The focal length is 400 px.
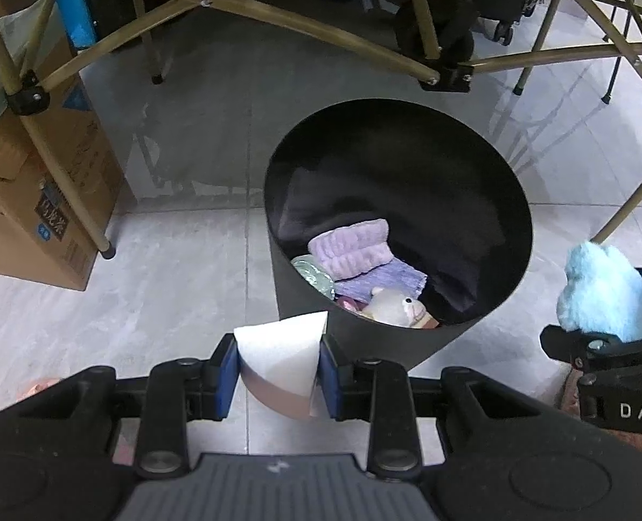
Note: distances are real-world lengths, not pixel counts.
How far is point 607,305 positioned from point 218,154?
623mm

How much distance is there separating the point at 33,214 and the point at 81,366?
0.22m

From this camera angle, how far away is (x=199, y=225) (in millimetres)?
586

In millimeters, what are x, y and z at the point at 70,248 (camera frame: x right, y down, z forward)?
(-334, -13, 465)

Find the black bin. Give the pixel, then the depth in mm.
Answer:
(395, 218), 484 mm

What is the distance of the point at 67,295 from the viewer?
51.2 cm

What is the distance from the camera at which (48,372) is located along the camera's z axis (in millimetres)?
455

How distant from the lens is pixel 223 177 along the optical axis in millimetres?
633

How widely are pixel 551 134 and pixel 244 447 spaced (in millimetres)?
848

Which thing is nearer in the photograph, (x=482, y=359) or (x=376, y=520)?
(x=376, y=520)

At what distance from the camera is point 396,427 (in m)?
0.07

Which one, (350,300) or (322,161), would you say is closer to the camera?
(322,161)

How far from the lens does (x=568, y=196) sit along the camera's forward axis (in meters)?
0.68

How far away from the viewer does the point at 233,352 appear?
0.13 metres

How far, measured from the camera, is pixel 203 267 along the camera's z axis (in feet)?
1.82

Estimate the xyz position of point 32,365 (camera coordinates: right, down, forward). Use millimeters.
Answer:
(-408, 157, 455)

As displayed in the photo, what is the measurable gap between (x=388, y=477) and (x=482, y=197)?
13.58 inches
